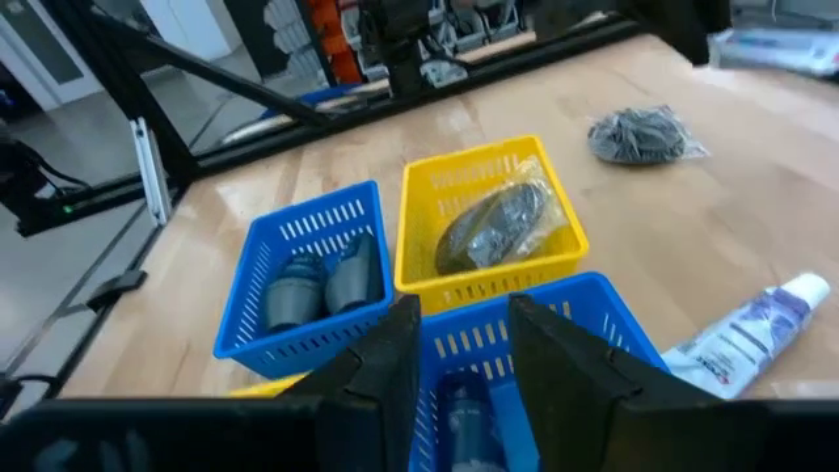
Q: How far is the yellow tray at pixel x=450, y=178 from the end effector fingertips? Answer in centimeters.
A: 26.6
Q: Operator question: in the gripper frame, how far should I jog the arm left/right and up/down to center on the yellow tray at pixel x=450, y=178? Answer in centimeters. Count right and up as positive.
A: [1.4, -2.5]
